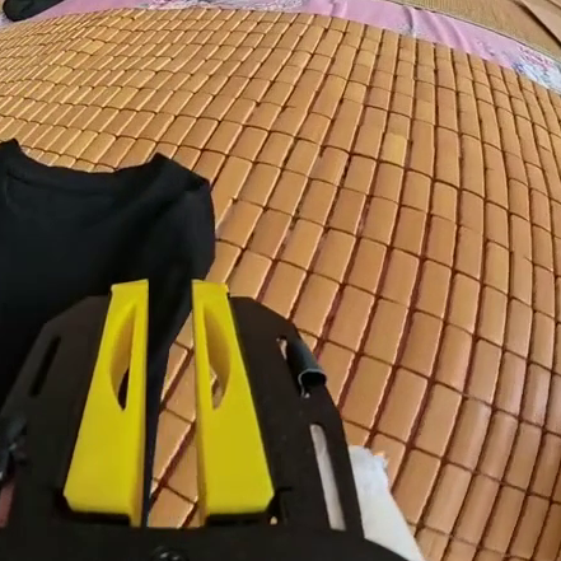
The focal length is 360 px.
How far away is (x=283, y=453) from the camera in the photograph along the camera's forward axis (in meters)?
0.068

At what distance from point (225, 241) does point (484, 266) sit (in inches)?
6.68

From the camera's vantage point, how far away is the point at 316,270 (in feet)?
0.700

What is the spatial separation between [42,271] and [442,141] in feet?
1.055

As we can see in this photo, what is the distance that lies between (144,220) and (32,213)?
0.100 meters

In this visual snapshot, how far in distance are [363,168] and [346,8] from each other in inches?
12.58

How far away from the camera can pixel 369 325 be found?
0.199 m

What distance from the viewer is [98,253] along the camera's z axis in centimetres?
21.2

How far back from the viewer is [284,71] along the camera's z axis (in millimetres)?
312

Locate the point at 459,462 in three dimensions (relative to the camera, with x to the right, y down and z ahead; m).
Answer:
(0.099, 0.091, 0.167)

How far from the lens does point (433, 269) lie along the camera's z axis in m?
0.217

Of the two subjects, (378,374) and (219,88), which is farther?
(219,88)

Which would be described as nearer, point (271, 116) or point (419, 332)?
point (419, 332)

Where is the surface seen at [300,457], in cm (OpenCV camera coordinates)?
(0.6, 3.5, 6.8)

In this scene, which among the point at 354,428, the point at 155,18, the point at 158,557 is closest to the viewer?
the point at 158,557

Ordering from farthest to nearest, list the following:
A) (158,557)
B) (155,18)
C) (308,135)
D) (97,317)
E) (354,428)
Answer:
(155,18), (308,135), (354,428), (97,317), (158,557)

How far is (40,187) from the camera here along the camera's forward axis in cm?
23.6

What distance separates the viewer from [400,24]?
1.270 ft

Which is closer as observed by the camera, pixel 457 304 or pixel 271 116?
pixel 457 304

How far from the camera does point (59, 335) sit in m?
0.078

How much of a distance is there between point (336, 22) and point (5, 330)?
0.471m

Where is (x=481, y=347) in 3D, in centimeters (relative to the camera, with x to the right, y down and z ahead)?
(11.9, 3.7, 19.6)

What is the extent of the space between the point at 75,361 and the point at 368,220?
199mm
